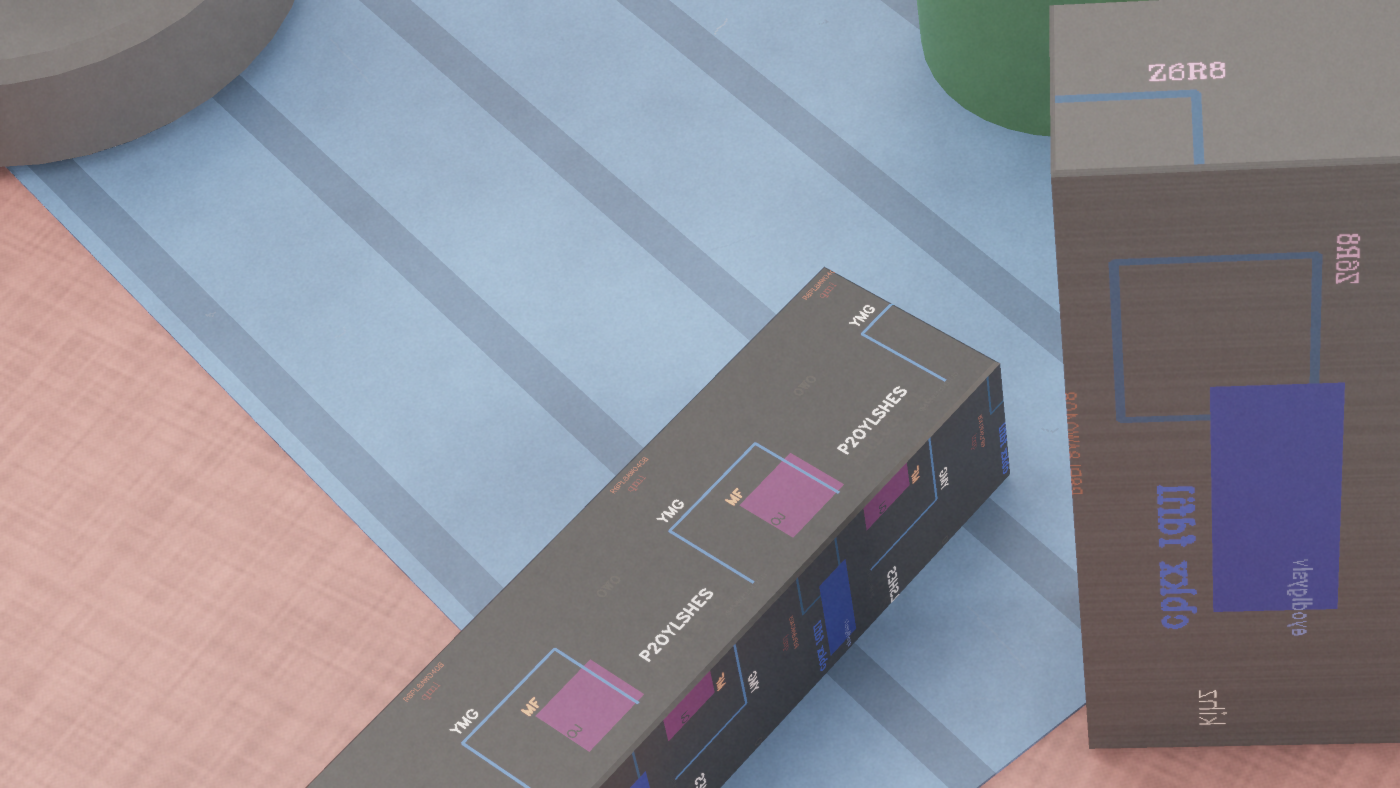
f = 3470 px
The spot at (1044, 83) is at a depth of 30.3 in.
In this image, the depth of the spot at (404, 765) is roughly 25.6 in.
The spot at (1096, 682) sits 26.0 in from the camera.
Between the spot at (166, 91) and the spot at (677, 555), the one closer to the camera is the spot at (677, 555).
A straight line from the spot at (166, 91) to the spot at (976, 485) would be 8.8 in long.
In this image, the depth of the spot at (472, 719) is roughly 25.8 in.
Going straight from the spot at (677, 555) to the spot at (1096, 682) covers 3.3 in.
